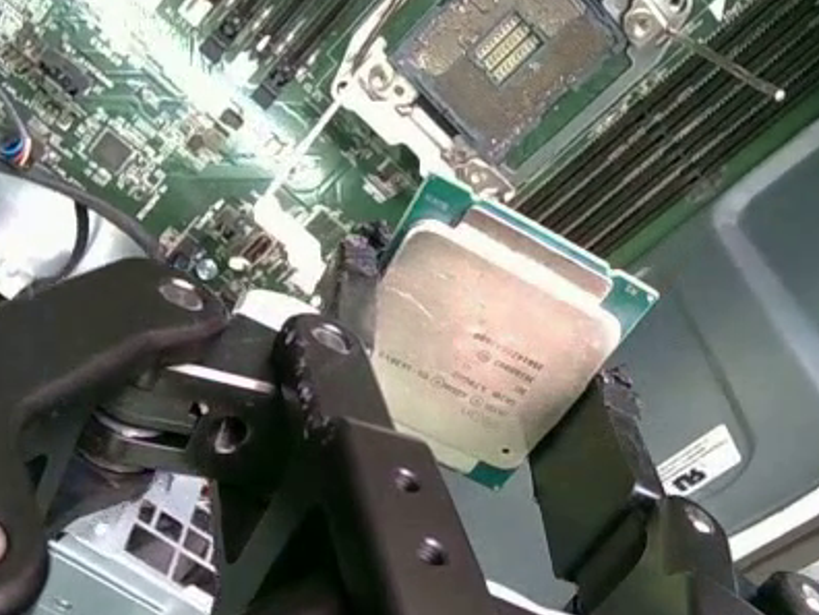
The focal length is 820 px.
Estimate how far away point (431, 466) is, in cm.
9.3
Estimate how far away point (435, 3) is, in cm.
25.5
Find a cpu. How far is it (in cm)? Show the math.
Location: (493, 348)
Edges: (379, 280), (581, 394)
Span in the image = sqrt((581 - 379)^2 + (394 - 280)^2) = 232 px
Actual span: about 4.3 cm
Distance from the camera = focal length * actual span / span in the image = 820 * 4.3 / 232 = 15.2 cm
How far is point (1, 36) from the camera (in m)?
0.27
